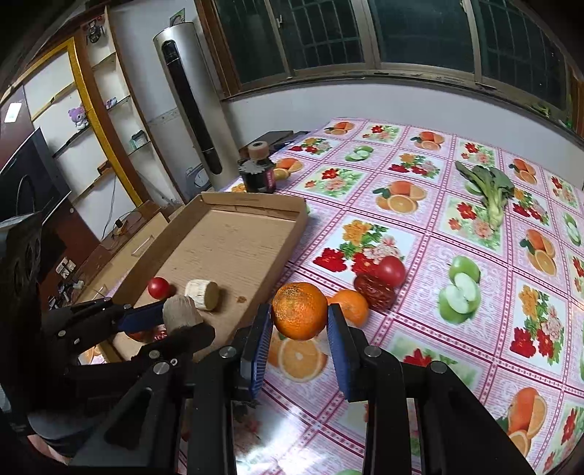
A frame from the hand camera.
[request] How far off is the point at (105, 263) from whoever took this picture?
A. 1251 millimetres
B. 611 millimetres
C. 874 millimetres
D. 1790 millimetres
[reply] A.
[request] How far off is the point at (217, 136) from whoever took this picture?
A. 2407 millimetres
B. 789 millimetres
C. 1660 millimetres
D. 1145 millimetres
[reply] C.
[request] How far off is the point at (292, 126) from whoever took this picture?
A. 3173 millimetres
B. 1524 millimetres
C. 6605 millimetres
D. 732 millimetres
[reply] B.
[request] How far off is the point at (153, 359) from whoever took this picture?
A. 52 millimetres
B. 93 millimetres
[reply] B.
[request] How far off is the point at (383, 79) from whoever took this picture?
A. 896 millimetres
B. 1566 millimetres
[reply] A.
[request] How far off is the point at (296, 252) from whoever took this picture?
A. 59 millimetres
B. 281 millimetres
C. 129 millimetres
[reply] B.
